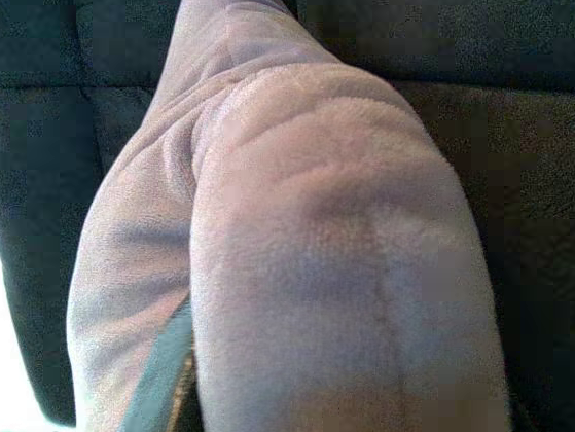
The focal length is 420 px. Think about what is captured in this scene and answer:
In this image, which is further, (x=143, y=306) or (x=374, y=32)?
(x=374, y=32)

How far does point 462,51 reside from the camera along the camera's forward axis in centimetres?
16.7

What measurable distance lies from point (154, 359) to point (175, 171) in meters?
0.055

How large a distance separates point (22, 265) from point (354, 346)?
0.734 metres

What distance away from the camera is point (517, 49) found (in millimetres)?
144

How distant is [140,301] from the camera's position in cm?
9.8

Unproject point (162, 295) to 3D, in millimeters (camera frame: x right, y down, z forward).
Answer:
(-29, 19, 97)

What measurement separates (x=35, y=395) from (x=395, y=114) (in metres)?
0.890

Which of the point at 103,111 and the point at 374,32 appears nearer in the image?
the point at 374,32

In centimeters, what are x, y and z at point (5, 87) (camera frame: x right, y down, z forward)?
(-40.3, -18.3, 59.2)

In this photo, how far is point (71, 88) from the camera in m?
0.596

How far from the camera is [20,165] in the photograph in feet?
1.975

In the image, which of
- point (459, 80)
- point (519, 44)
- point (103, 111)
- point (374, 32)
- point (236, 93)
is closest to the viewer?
point (236, 93)

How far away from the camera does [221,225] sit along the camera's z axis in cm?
6.0

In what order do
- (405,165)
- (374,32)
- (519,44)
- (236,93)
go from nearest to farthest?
(405,165) < (236,93) < (519,44) < (374,32)

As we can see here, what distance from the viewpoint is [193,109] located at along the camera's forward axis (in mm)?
117

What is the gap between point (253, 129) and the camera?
6.6cm

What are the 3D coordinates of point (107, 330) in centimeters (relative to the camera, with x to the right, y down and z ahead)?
(-4.3, 2.8, 9.9)

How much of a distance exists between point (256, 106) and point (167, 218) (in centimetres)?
4.5

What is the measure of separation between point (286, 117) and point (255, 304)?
1.14 inches

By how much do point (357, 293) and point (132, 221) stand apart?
0.226 ft

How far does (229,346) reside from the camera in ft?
0.182

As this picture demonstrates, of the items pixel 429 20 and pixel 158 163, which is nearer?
pixel 158 163
